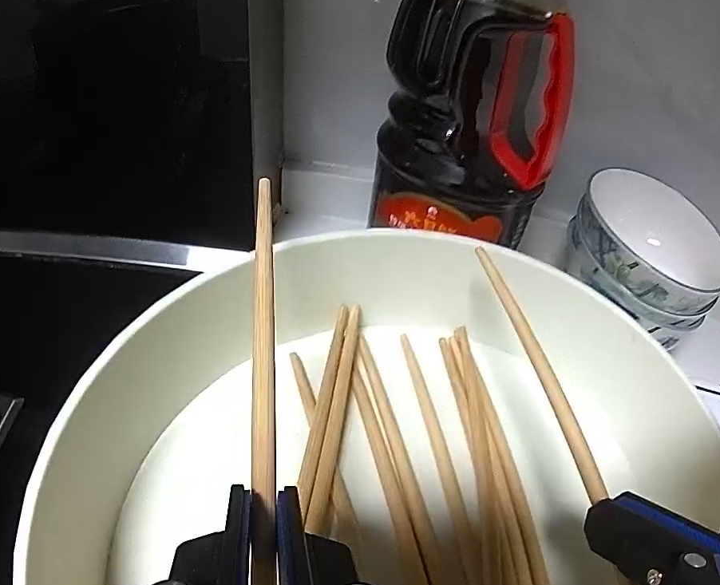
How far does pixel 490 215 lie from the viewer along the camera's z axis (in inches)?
10.07

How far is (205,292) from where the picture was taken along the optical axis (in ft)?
0.651

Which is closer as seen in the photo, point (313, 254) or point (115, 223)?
point (313, 254)

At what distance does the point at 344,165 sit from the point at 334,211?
0.036 metres

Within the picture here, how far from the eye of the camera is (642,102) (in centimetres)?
29.8

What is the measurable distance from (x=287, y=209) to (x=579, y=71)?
0.246m

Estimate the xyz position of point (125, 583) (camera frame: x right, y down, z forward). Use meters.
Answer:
(-0.088, 0.111, 0.148)

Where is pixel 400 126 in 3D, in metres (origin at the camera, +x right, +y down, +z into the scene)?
(0.024, -0.089, 0.254)

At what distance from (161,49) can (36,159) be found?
131 millimetres

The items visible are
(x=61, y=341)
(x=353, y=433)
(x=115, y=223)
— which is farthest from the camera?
(x=115, y=223)

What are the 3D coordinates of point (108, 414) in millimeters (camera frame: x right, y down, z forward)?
(-94, 44, 162)

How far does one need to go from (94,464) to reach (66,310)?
6.71 inches

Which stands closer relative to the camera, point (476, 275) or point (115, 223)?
point (476, 275)

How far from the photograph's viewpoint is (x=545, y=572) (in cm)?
17.6

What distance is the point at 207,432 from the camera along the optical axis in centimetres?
20.6

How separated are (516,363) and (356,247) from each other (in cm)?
11.1

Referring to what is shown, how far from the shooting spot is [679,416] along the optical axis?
200mm

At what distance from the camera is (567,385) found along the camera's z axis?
253 millimetres

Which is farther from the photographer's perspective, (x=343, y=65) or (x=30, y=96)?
(x=343, y=65)

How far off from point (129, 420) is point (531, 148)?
23.5 centimetres

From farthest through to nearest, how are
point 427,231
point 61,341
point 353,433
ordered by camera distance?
point 61,341
point 427,231
point 353,433

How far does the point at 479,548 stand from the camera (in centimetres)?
18.4

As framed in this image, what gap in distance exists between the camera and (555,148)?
0.239 m
